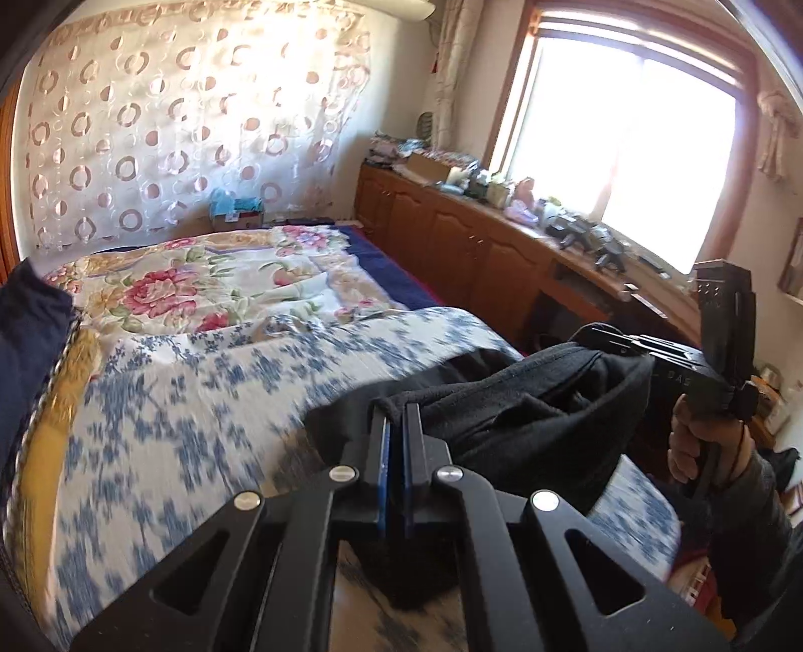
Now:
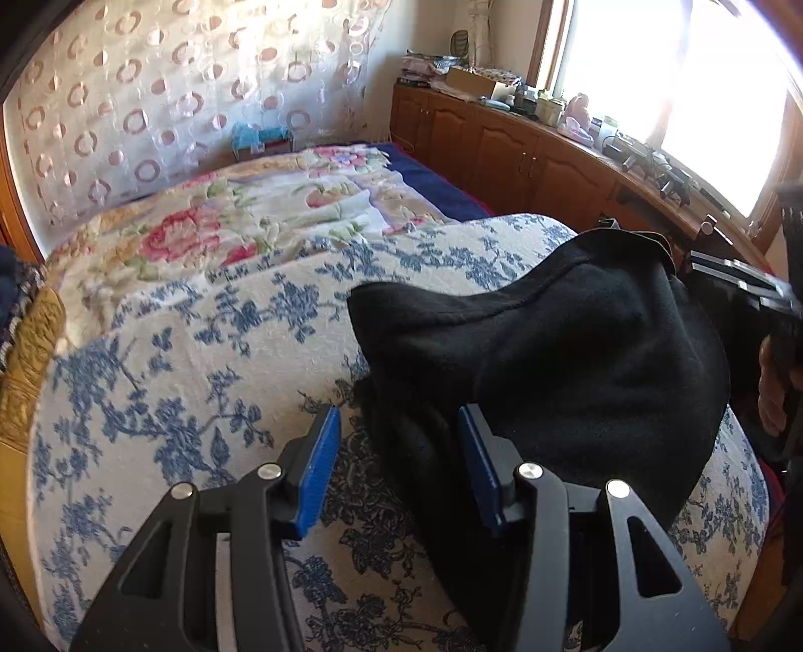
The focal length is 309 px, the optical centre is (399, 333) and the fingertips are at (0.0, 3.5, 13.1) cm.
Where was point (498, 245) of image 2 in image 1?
[407, 334]
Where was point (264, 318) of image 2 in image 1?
[247, 378]
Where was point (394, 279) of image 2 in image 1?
[328, 359]
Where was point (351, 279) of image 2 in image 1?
[301, 357]
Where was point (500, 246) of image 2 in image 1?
[408, 335]
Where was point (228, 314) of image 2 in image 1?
[224, 372]
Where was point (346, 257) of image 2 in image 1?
[299, 341]
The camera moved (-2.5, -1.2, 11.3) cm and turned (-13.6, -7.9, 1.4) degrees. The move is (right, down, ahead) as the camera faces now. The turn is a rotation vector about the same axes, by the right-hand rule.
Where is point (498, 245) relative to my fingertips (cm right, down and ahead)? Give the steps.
In image 1: (407, 334)
Lens distortion: too large to triangulate
Depth: about 24.5 cm
Right of the camera: about 8.4 cm
Down from the camera: about -7.5 cm
Offset = (right, down, depth) - fingertips = (8.4, -7.5, 24.5) - (0.0, 3.5, 13.1) = (8.4, -11.0, 11.4) cm
Between the fingers? no
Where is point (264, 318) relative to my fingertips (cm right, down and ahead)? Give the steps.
In image 1: (247, 378)
Lens distortion: too large to triangulate
Depth: about 16.8 cm
Right of the camera: about -7.8 cm
Down from the camera: about -0.9 cm
Offset = (right, down, depth) - fingertips = (-7.8, -0.9, 16.8) - (0.0, 3.5, 13.1) = (-7.8, -4.4, 3.7) cm
Between the fingers? no
